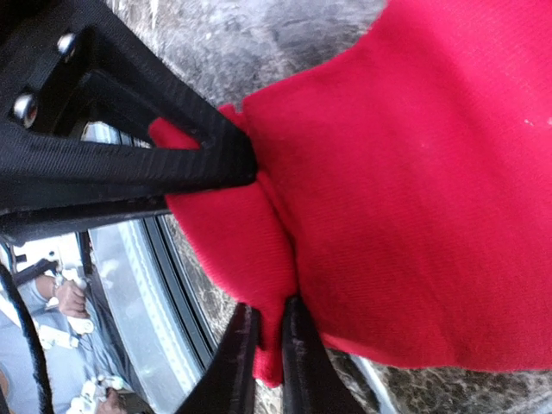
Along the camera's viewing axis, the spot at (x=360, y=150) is 6 cm out.
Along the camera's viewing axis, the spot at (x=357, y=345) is 7 cm out.
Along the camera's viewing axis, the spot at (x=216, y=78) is 11 cm out.
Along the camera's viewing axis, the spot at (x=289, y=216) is 8 cm out.
